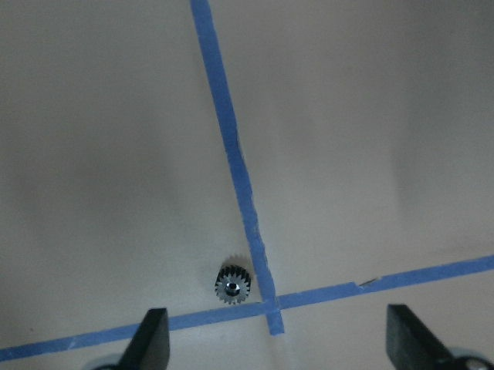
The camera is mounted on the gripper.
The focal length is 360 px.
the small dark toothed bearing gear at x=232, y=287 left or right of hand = left
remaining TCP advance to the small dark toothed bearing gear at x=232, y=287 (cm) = 6.3
